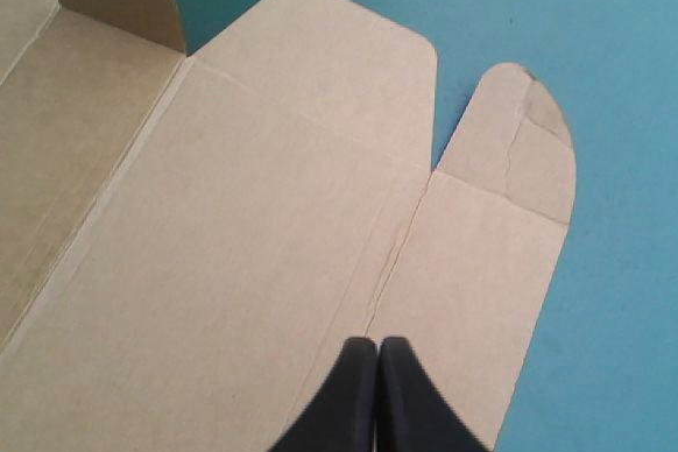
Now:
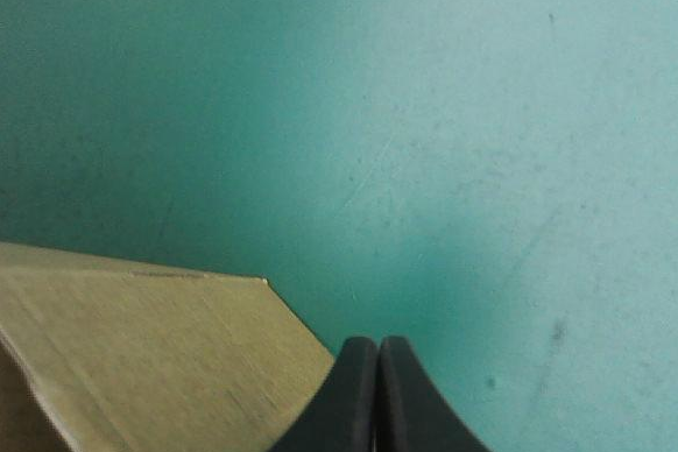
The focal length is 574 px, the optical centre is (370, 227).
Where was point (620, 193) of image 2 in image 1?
[538, 123]
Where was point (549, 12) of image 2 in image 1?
[509, 17]
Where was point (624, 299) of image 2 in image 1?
[534, 184]
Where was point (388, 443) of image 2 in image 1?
on the gripper
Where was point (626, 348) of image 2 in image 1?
[531, 213]
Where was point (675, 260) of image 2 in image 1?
[565, 167]
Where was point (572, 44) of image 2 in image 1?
[520, 37]
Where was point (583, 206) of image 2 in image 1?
[515, 125]
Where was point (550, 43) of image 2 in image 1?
[507, 33]
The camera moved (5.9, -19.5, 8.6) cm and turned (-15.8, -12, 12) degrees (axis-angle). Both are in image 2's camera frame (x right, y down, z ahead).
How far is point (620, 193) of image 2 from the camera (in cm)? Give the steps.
Same point in image 1: (538, 123)
Lens distortion: small
With the camera's turn undone = (538, 123) rotated by (15.8, 12, -12) degrees = (656, -128)
Disparity in y = -128 − 193 = -321 px
Pixels from centre = -128 − 227 = -355 px
Depth = (focal length × move down − pixels from centre × move ahead) ÷ disparity = (574 × (-19.5) − (-355) × 8.6) ÷ (-321) = (-11193 − (-3053)) ÷ (-321) = -8140 ÷ (-321) = 25.4 cm
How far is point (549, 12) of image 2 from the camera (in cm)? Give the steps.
Same point in image 1: (509, 17)
Lens distortion: small
With the camera's turn undone = (509, 17) rotated by (15.8, 12, -12) degrees = (603, -262)
Disparity in y = -262 − 12 = -274 px
Pixels from centre = -262 − 227 = -489 px
Depth = (focal length × move down − pixels from centre × move ahead) ÷ disparity = (574 × (-19.5) − (-489) × 8.6) ÷ (-274) = (-11193 − (-4205.4)) ÷ (-274) = -6987.6 ÷ (-274) = 25.5 cm
